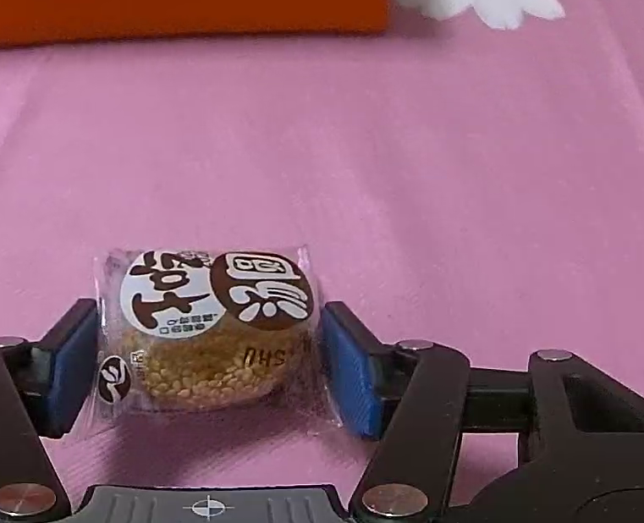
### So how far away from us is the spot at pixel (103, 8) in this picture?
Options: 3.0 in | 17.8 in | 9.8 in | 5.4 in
9.8 in

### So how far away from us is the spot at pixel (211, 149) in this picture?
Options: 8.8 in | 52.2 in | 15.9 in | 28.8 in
8.8 in

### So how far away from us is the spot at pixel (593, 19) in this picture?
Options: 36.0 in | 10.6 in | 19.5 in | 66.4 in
10.6 in

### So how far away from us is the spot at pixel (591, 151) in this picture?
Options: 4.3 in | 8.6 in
8.6 in

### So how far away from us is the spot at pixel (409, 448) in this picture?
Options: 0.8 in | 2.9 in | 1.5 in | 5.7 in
2.9 in

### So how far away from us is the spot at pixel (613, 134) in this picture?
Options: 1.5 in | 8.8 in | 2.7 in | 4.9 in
8.8 in

